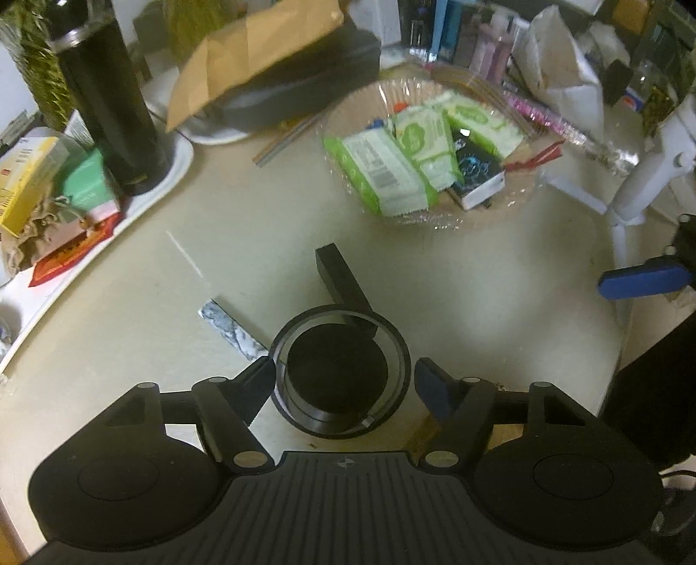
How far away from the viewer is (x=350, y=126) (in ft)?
1.03

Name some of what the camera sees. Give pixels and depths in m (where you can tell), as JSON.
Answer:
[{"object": "dark tape ring", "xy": [392, 343]}, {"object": "marbled strip", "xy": [231, 328], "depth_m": 0.222}, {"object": "black round cylinder", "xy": [337, 374], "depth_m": 0.172}, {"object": "black bar", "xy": [342, 278], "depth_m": 0.218}]

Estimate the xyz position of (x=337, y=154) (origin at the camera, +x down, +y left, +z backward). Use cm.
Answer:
(-12.3, 0.7, -27.6)

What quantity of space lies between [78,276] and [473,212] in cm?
39.1

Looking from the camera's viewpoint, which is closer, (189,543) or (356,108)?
(189,543)

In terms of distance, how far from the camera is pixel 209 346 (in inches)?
8.88

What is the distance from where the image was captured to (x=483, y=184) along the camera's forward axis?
0.25 m

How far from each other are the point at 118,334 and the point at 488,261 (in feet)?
1.07

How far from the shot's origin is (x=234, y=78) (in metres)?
0.23

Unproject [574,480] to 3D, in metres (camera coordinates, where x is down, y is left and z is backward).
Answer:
(0.038, -0.045, -0.044)

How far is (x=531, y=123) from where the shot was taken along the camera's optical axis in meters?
0.34

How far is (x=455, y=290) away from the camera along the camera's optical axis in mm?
252

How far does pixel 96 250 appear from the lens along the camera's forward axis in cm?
23.9

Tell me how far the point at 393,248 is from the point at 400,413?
13.2cm

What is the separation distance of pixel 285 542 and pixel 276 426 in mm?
176

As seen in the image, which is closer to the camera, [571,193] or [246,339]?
[246,339]

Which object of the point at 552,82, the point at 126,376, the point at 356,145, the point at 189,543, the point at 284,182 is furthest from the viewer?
the point at 552,82

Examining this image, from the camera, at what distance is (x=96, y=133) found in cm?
21.0
